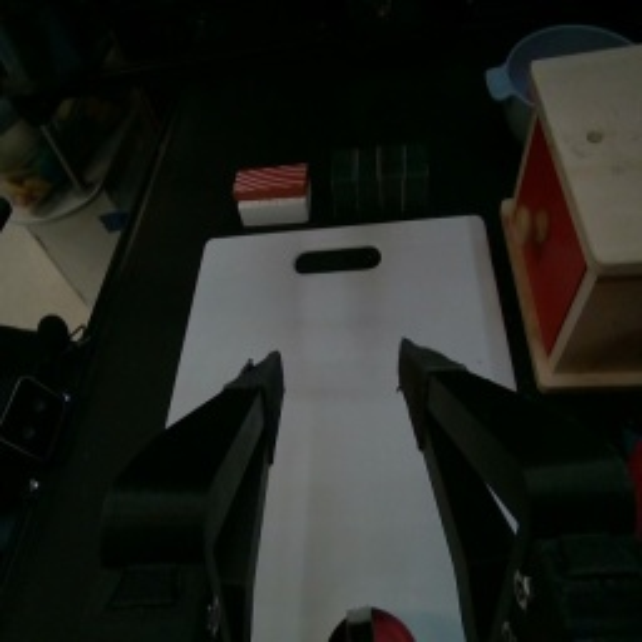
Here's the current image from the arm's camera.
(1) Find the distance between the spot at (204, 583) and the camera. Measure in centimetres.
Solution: Looks like 7 centimeters.
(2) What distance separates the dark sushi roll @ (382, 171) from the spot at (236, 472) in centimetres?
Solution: Roughly 33 centimeters.
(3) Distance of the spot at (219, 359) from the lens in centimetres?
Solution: It's roughly 34 centimeters from the lens.
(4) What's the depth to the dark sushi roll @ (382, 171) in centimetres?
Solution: Roughly 38 centimeters from the viewpoint.
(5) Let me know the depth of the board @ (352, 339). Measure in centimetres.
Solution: The camera is 33 centimeters from the board @ (352, 339).
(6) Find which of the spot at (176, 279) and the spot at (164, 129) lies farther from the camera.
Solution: The spot at (164, 129) is further away.
